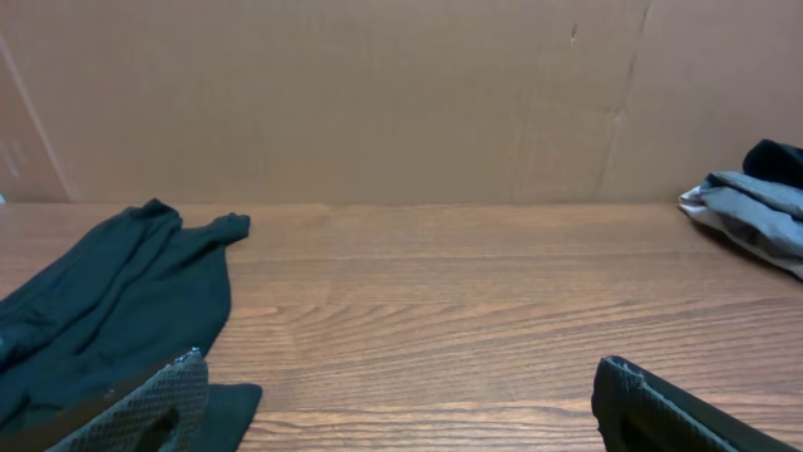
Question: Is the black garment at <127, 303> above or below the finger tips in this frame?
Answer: Above

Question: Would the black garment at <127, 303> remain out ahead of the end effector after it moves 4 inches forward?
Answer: Yep

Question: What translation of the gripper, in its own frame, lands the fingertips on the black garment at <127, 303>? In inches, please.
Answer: 10.2 inches to the left; 6.2 inches down; 9.3 inches forward

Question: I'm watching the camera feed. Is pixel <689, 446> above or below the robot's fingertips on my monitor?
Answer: Below

